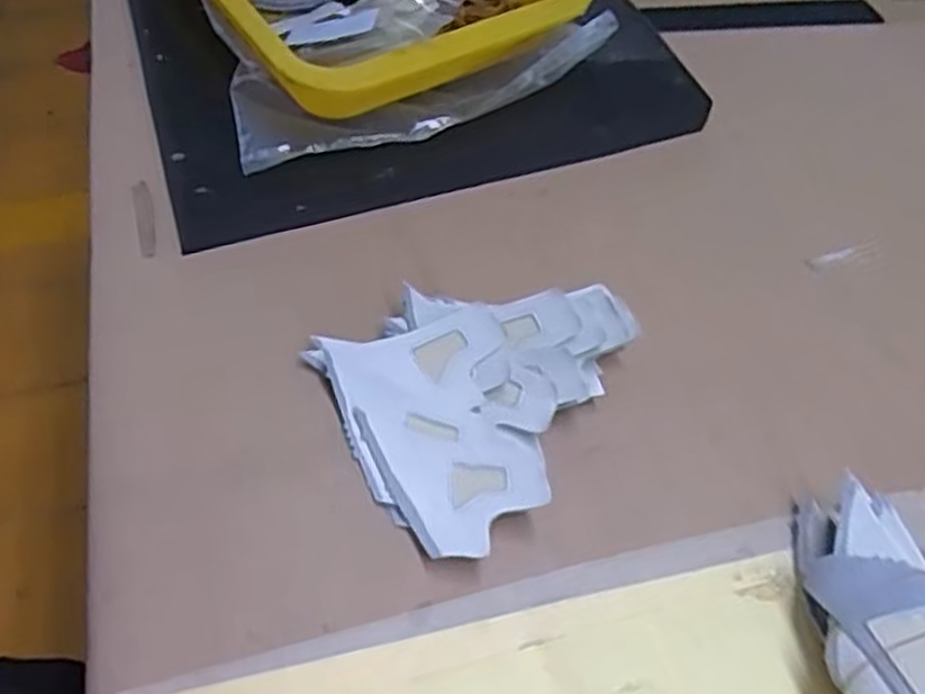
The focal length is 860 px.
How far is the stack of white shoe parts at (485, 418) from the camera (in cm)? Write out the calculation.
Edge pixels: (310, 340), (633, 340)
Real size ≈ 14.1 cm
Size in the image = 633 − 310 = 323 px
Depth = focal length × real size / size in the image = 860 × 14.1 / 323 = 37.5 cm
